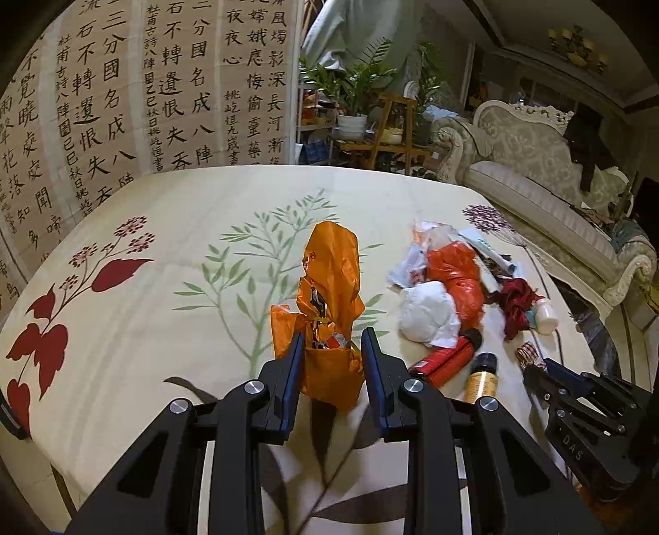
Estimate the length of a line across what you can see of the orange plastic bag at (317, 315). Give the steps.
Physical size ≈ 4.4 cm
Edges: (270, 315), (358, 316)
Size in the image = √((358 − 270)² + (316 − 315)²) = 88 px
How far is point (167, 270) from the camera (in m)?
0.216
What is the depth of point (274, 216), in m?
0.300
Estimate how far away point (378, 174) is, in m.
0.442
